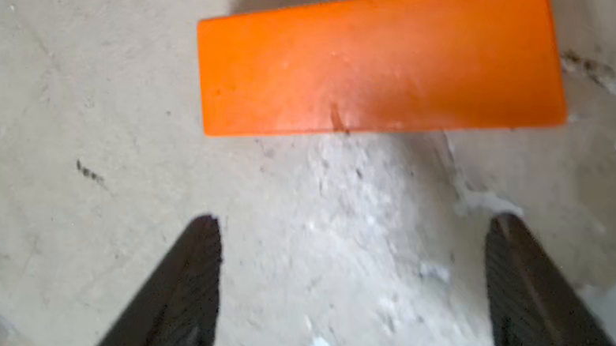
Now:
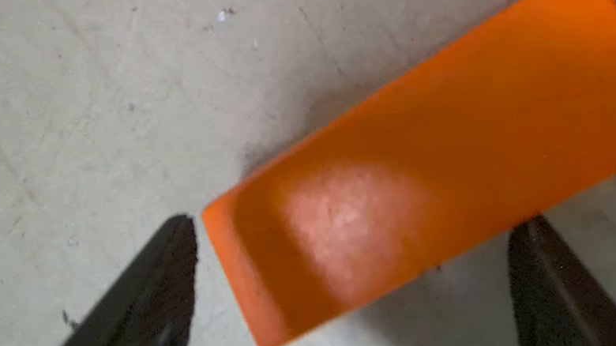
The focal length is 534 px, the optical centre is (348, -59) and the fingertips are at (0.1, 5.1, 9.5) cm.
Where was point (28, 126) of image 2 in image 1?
[59, 12]
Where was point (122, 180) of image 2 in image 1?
[133, 51]
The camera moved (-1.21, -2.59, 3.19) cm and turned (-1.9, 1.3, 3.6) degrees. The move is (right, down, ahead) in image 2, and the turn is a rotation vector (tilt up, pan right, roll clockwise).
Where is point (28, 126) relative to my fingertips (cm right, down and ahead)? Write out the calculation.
Same point in image 1: (59, 12)
Lens distortion: small
With the camera's turn undone = (59, 12) rotated by (1.9, -1.3, -3.6) degrees = (49, 13)
Shift in y = 13 - 126 = -113 px
Pixels from centre = 13 - (-59) = 72 px
Depth = (focal length * move down - pixels from centre * move ahead) / shift = (534 * (-2.59) - 72 * 3.19) / (-113) = (-1383.06 - 229.68) / (-113) = -1612.74 / (-113) = 14.3 cm
Right of the camera ≈ -8.6 cm
Down from the camera ≈ 4.6 cm
From the fingertips = (right, down, depth) - fingertips = (-8.6, 4.6, 14.3) - (0.1, 5.1, 9.5) = (-8.7, -0.5, 4.8) cm
Between the fingers? no
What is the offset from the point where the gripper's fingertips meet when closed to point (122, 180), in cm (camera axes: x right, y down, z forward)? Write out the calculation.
Same point in image 1: (133, 51)
Lens distortion: small
With the camera's turn undone = (133, 51) rotated by (1.9, -1.3, -3.6) degrees = (127, 47)
Shift in y = 47 - 180 = -133 px
Pixels from centre = 47 - (-59) = 106 px
Depth = (focal length * move down - pixels from centre * move ahead) / shift = (534 * (-2.59) - 106 * 3.19) / (-133) = (-1383.06 - 338.14) / (-133) = -1721.2 / (-133) = 12.9 cm
Right of the camera ≈ -5.5 cm
Down from the camera ≈ 5.4 cm
From the fingertips = (right, down, depth) - fingertips = (-5.5, 5.4, 12.9) - (0.1, 5.1, 9.5) = (-5.6, 0.3, 3.4) cm
Between the fingers? no
